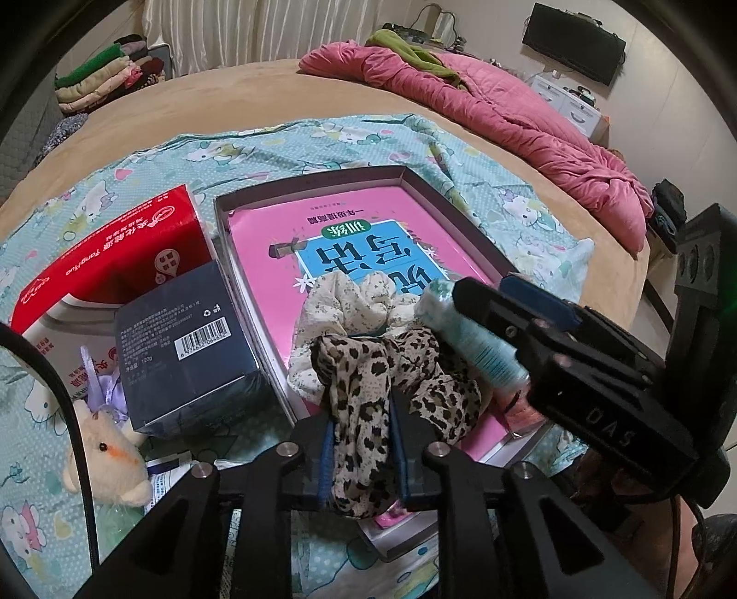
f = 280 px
Prompt: From this vantage point, how far off is the point at [231, 397]?
a. 9 cm b. 18 cm c. 12 cm
Response: c.

Prompt: Check which of the point at [517, 173] and the point at [533, 428] is farther from the camera.
a. the point at [517, 173] b. the point at [533, 428]
Response: a.

Prompt: Looking at this photo, what's the depth of the point at [195, 181]?
a. 29 cm b. 14 cm c. 7 cm d. 3 cm
Response: a.

Prompt: How much distance separates the camera from the point at [312, 141]?
a. 56 cm b. 83 cm c. 121 cm d. 38 cm
Response: d.

Prompt: Is the point at [207, 432] or the point at [555, 458] the nearer one?
a. the point at [207, 432] b. the point at [555, 458]
Response: a.

Prompt: How far off is the point at [195, 181] from the point at [555, 458]?
a. 50 cm b. 80 cm
Response: a.

Prompt: How far does the point at [533, 428] sit from the point at [207, 432]?
a. 22 cm b. 73 cm c. 12 cm d. 40 cm
Response: a.

